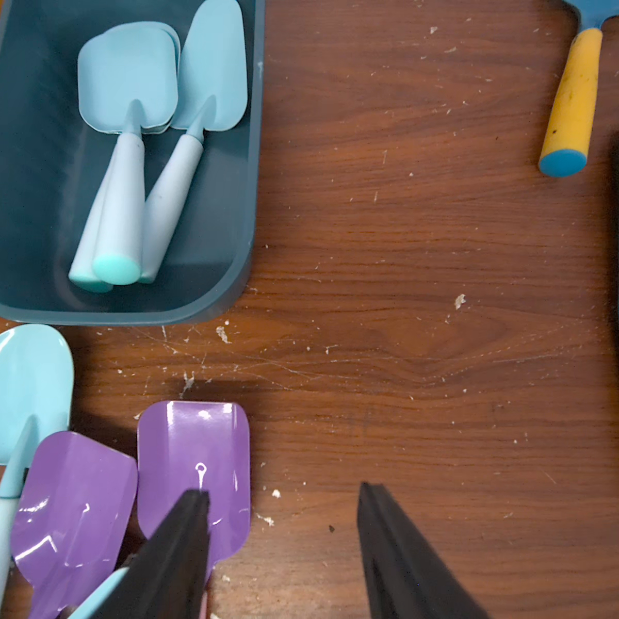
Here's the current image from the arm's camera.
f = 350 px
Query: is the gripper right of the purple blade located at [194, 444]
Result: yep
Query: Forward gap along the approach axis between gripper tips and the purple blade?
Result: 9.3 centimetres
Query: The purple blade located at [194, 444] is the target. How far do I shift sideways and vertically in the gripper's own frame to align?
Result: left 5.1 centimetres, then down 7.4 centimetres
